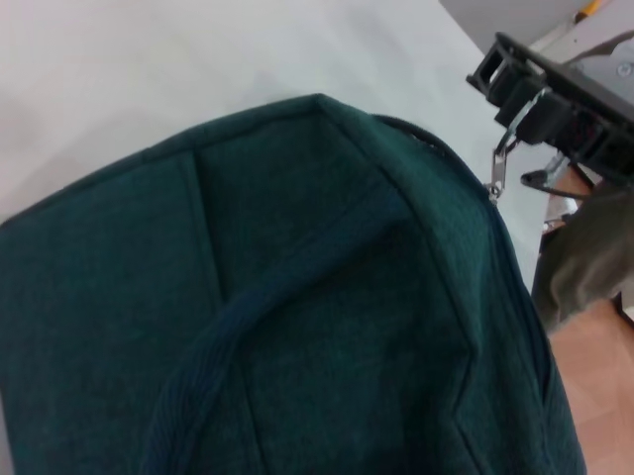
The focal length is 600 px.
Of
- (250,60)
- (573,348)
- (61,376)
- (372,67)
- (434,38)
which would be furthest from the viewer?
(573,348)

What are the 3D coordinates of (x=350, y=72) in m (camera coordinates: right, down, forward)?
(0.036, -0.153, 0.550)

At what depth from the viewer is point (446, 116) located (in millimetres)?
631

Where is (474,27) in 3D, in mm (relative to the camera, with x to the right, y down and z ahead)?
(396, -518, 1476)

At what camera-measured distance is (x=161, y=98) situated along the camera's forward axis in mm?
397

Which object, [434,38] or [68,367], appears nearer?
[68,367]

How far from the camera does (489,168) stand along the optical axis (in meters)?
0.645

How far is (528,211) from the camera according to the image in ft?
2.171

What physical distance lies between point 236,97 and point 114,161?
140 mm

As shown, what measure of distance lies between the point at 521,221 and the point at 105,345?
19.19 inches

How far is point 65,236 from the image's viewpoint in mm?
301

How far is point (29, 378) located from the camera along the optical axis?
27.1 cm

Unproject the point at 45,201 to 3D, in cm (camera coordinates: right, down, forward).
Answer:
(-13.5, -2.0, 31.1)

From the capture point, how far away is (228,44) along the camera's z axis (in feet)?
1.512

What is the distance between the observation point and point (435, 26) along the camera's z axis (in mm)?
699

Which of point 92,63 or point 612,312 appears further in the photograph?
point 612,312

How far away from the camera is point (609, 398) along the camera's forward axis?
76.70 inches

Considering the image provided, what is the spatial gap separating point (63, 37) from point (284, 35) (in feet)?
0.648

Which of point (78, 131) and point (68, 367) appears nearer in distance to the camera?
point (68, 367)

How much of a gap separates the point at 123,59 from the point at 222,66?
7.9 centimetres

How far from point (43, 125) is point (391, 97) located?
1.110 ft

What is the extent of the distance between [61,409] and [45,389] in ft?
0.040

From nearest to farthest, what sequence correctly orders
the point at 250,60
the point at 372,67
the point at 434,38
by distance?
the point at 250,60 → the point at 372,67 → the point at 434,38
